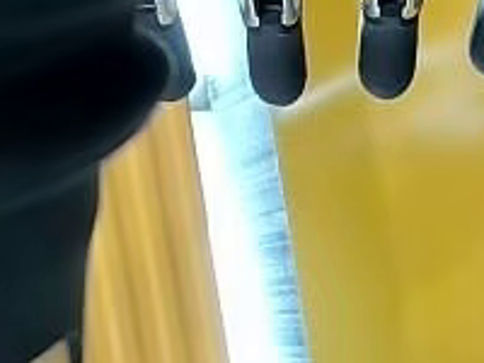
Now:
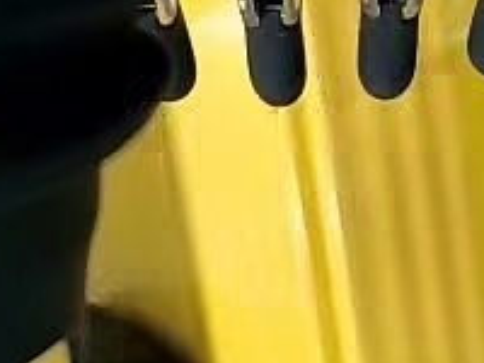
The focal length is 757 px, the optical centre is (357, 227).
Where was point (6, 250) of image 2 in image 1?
on the gripper
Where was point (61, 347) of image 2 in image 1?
on the gripper
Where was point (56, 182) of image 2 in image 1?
on the gripper
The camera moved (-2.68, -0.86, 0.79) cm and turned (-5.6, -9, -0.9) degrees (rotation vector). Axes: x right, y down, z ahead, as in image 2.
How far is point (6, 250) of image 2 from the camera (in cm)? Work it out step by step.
Match in image 1: it moves with the camera, so can't triangulate
Depth ~ 5.9 cm
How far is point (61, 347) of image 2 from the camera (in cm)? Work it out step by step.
Match in image 1: it moves with the camera, so can't triangulate
Depth ~ 7.0 cm
